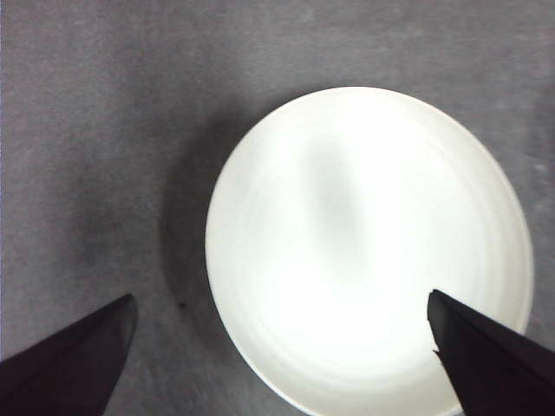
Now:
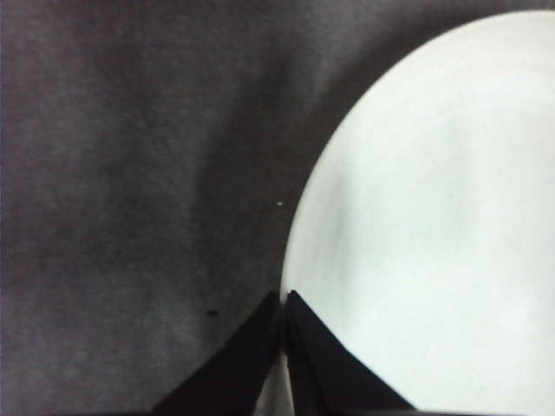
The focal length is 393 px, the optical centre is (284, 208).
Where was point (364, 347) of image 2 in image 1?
[280, 314]
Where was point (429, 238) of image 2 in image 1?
[315, 243]
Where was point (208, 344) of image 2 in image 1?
[181, 325]
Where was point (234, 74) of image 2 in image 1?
[184, 162]
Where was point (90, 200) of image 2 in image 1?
[104, 243]
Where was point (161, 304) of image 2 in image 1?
[150, 302]
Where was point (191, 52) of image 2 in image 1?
[158, 154]
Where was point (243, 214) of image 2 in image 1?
[196, 241]
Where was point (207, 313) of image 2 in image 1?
[179, 305]
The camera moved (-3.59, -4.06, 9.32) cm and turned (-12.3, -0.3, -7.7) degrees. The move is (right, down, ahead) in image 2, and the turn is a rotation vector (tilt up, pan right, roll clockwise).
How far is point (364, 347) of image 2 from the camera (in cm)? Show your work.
In image 1: (280, 314)
Lens distortion: small
Corrected for the turn = (280, 314) rotated by (12.3, 0.3, 7.7) degrees = (274, 226)
Disparity in y = 226 − 347 = -121 px
Pixels from centre = 226 − 208 = 18 px
Depth = (focal length × move down − pixels from centre × move ahead) ÷ disparity = (393 × (-4.06) − 18 × 9.32) ÷ (-121) = (-1595.58 − 167.76) ÷ (-121) = -1763.34 ÷ (-121) = 14.6 cm
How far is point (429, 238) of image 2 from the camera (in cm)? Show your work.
In image 1: (315, 243)
Lens distortion: small
Corrected for the turn = (315, 243) rotated by (12.3, 0.3, 7.7) degrees = (318, 163)
Disparity in x = 318 − 429 = -111 px
Pixels from centre = 318 − 284 = 34 px
Depth = (focal length × move right − pixels from centre × move ahead) ÷ disparity = (393 × (-3.59) − 34 × 9.32) ÷ (-111) = (-1410.87 − 316.88) ÷ (-111) = -1727.75 ÷ (-111) = 15.6 cm
